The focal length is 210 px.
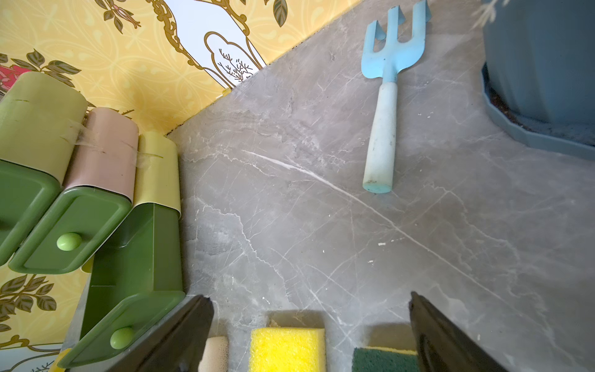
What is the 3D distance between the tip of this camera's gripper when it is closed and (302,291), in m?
0.12

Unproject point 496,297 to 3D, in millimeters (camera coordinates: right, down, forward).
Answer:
(127, 68, 138)

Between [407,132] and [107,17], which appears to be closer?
[407,132]

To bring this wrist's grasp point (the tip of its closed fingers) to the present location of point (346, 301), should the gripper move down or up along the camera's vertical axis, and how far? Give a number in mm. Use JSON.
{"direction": "down", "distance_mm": 44}

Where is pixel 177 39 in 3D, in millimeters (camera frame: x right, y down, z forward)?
(-247, -269, 407)

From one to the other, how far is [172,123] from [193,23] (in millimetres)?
288

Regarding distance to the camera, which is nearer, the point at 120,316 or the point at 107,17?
the point at 120,316

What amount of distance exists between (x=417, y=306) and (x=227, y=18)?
0.48 meters

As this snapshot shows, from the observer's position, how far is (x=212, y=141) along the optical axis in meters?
0.42

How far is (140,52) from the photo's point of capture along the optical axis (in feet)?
1.40

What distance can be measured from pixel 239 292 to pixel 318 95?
0.27 metres

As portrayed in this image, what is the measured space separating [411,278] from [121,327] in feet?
1.24

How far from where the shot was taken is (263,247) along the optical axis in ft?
0.85

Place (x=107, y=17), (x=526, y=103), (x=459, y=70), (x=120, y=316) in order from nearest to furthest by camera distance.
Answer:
(x=526, y=103)
(x=459, y=70)
(x=120, y=316)
(x=107, y=17)

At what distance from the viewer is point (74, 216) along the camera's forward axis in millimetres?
283

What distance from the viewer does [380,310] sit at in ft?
0.56

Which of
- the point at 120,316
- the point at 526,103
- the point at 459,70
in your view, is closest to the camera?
the point at 526,103

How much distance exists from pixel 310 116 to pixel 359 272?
200 mm

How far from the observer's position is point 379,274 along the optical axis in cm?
18.0

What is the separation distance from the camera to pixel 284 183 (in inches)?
10.90

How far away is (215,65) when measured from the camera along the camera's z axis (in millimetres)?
453

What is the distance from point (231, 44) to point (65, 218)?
37.7 centimetres

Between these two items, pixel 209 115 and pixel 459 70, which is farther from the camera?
pixel 209 115

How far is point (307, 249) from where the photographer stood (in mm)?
225

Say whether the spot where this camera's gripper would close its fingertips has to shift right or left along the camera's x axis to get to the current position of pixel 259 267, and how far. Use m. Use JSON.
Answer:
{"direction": "left", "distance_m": 0.053}

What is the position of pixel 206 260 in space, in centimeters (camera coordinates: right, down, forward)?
(-14.2, 10.0, 30.7)

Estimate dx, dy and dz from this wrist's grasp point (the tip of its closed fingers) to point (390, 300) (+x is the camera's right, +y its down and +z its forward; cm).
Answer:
(6.9, 3.4, 7.4)
